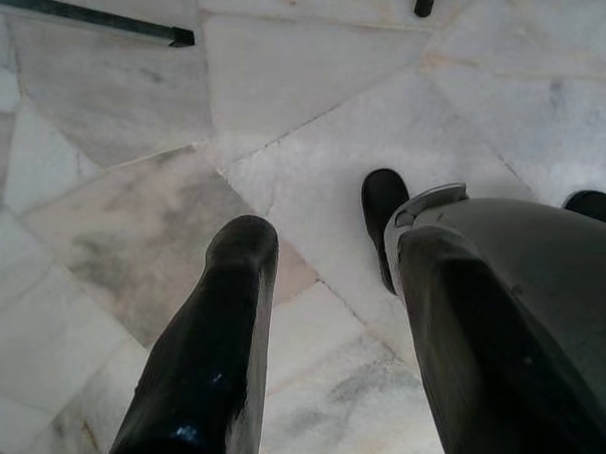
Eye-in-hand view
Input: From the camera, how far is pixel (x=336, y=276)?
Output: 630 millimeters
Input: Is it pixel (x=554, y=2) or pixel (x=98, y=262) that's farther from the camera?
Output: pixel (x=98, y=262)
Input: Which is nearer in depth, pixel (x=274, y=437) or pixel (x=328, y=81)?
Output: pixel (x=328, y=81)
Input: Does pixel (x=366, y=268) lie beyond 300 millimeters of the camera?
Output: yep
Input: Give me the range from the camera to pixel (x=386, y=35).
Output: 576 millimeters
